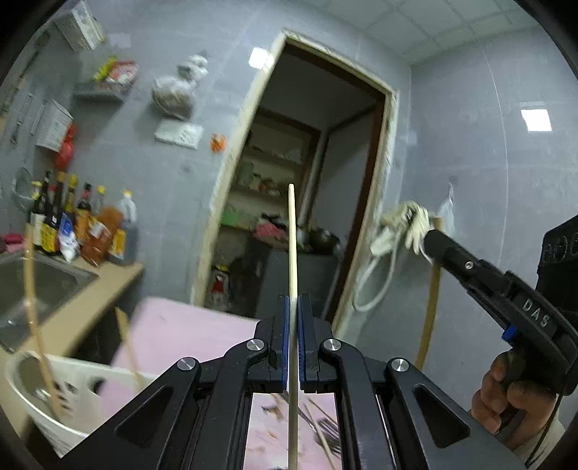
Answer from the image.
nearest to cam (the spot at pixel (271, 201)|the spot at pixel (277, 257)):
the spot at pixel (277, 257)
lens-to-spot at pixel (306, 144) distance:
7.0 feet
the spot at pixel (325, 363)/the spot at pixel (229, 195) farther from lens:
the spot at pixel (229, 195)
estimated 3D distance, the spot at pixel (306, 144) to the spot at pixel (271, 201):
2.3 feet
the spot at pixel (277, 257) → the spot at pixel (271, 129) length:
4.9 feet
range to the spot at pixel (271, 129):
6.8 feet
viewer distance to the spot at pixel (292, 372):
0.3 feet
